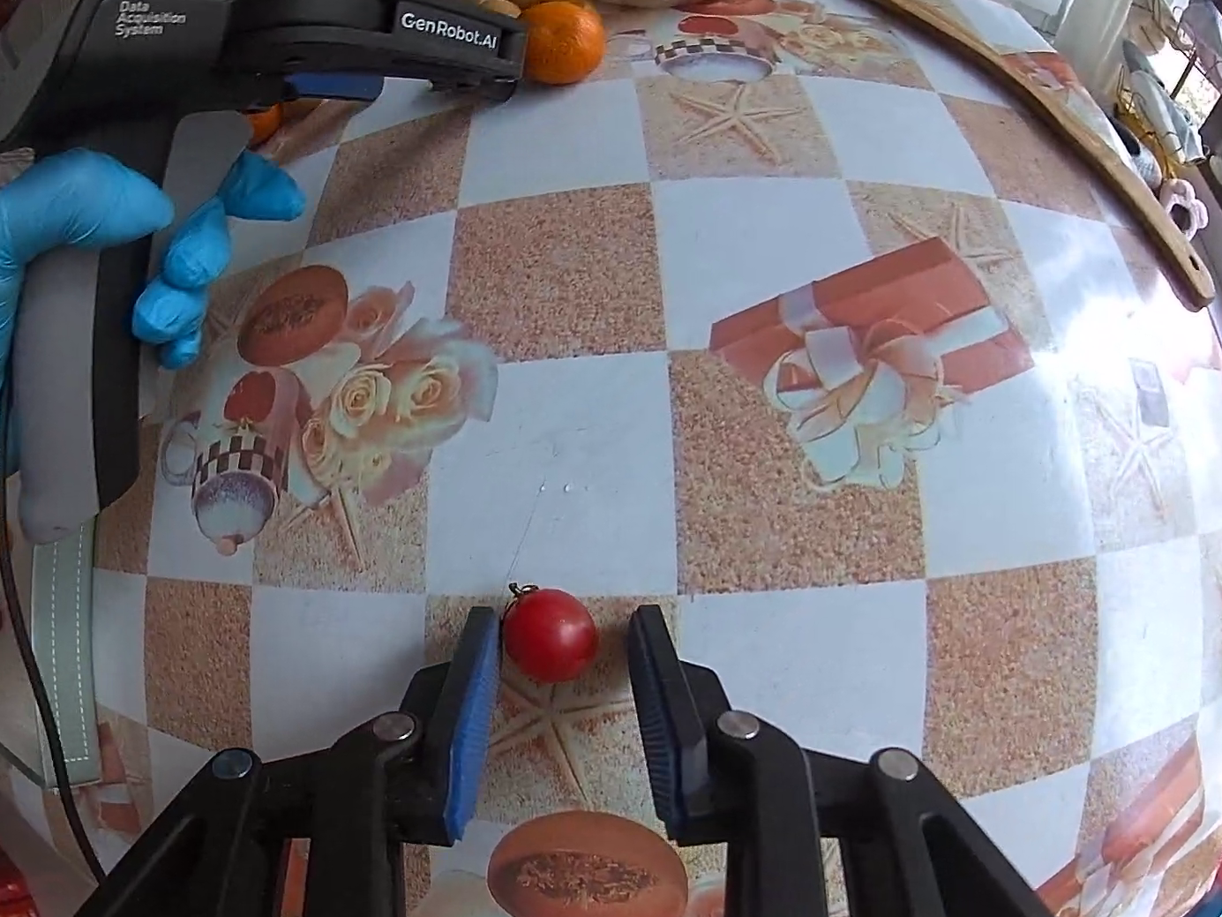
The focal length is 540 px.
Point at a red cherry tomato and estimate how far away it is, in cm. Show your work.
Pixel: (548, 627)
Edges: (546, 682), (553, 589)
Span in the image = sqrt((553 - 546)^2 + (682 - 589)^2) = 93 px
Actual span: about 2.2 cm
Depth = focal length * actual span / span in the image = 540 * 2.2 / 93 = 12.8 cm
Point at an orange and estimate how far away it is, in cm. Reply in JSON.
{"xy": [563, 34], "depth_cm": 15.1}
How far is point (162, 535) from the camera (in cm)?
17.0
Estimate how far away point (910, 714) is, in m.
0.108
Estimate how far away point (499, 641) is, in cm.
12.8
